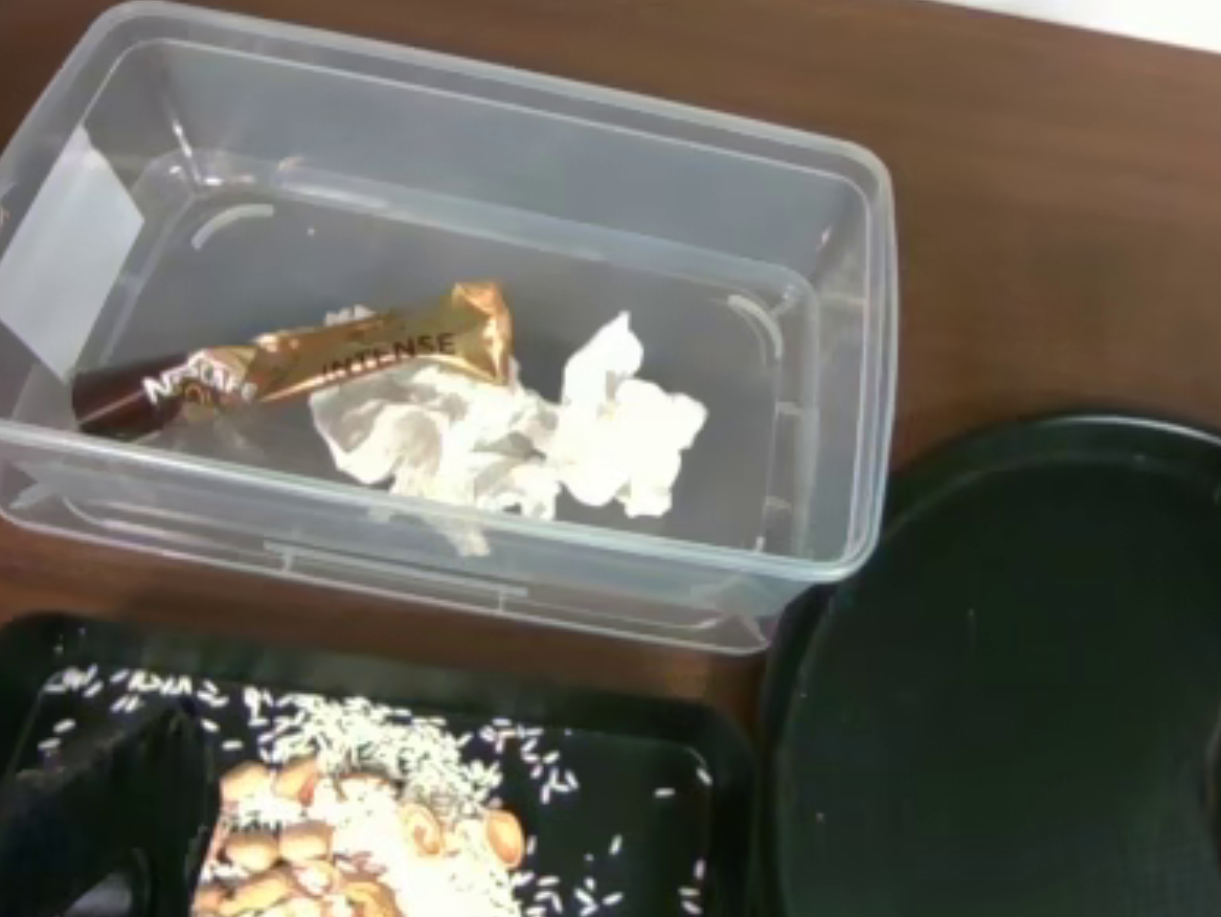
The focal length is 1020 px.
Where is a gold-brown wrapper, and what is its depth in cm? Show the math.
Location: (453, 334)
Edges: (75, 395), (509, 328)
Size in the image = sqrt((509 - 75)**2 + (395 - 328)**2) = 439 px
Actual size ~ 16.4 cm
Distance = focal length * actual size / size in the image = 1020 * 16.4 / 439 = 38.1 cm
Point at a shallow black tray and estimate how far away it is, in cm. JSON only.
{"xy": [641, 745], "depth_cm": 39.4}
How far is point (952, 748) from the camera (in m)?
0.413
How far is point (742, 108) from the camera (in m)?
0.560
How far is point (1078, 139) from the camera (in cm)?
59.3
